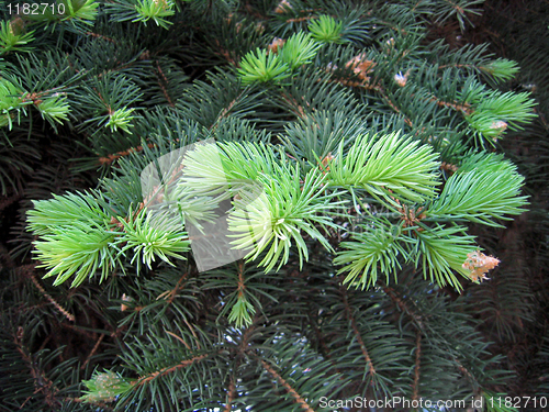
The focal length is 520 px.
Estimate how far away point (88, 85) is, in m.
0.371
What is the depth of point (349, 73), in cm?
40.4
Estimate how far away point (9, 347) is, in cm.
38.4
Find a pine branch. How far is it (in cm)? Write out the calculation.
Pixel: (357, 332)
Edges: (340, 286), (372, 374)
Apparent size = sqrt((372 - 340)**2 + (374 - 286)**2) = 94 px
True size ~ 6.5 cm
Depth = focal length * true size / apparent size = 520 * 6.5 / 94 = 36.0 cm
